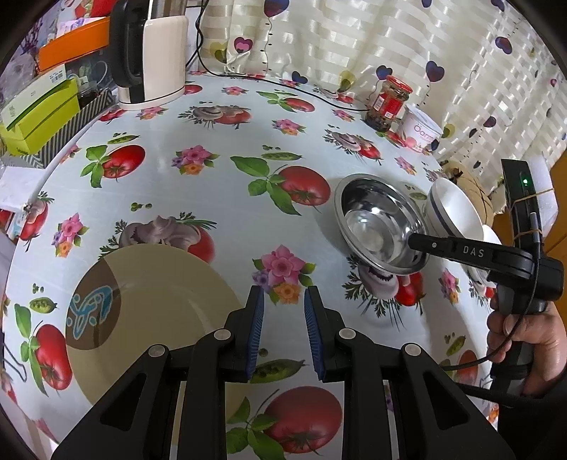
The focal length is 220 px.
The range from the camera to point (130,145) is 23.4 cm.
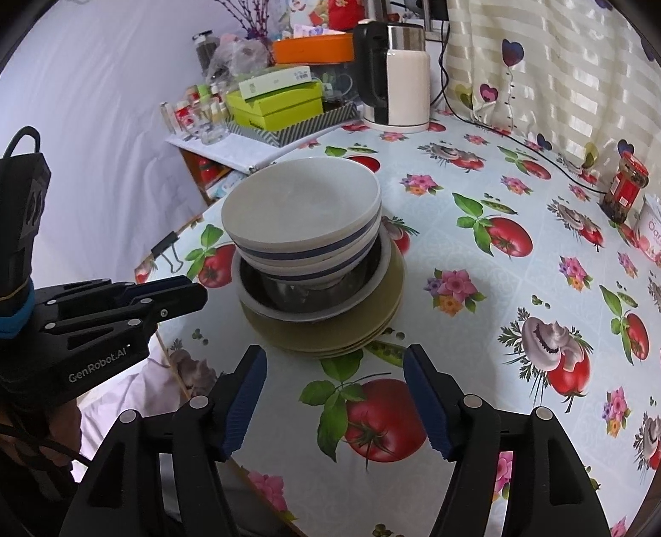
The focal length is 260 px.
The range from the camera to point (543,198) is 30.2 cm.
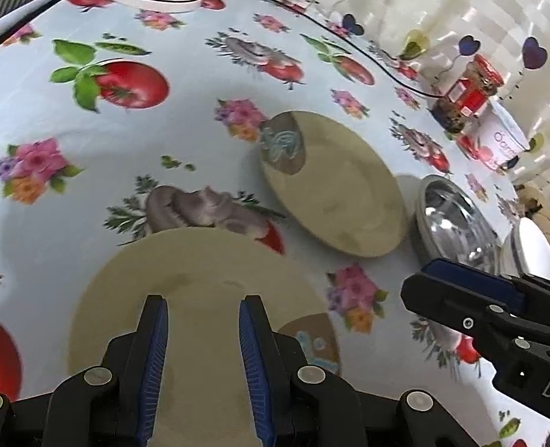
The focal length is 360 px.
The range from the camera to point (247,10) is 46.6 cm.
